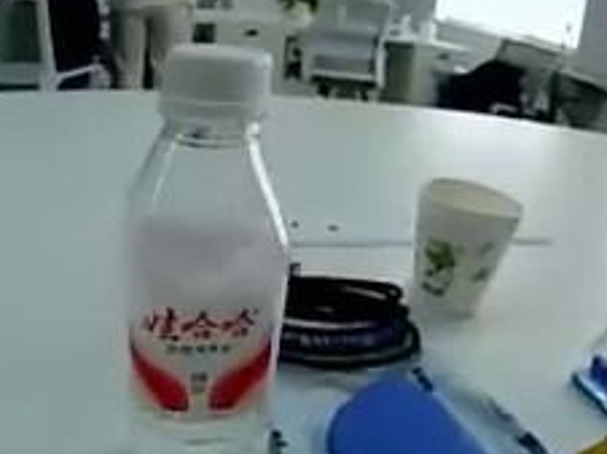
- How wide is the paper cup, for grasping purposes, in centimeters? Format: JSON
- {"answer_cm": 6}
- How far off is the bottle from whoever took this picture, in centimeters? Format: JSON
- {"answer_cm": 16}
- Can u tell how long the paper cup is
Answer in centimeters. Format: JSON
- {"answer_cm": 9}
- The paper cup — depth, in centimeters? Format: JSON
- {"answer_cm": 35}
